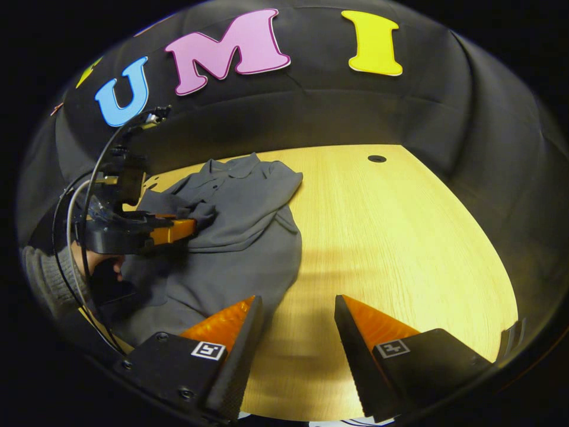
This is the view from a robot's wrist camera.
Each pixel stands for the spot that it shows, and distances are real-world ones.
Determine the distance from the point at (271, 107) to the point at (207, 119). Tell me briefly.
Straight line: 0.217 m.
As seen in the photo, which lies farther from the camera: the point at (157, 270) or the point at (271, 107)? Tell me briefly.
The point at (271, 107) is farther.
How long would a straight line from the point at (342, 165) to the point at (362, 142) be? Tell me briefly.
approx 0.207 m
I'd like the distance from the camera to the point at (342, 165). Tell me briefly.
Around 0.485 m.
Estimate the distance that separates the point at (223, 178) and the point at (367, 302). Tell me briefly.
About 0.510 m, straight-line.
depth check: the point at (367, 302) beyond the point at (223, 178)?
no
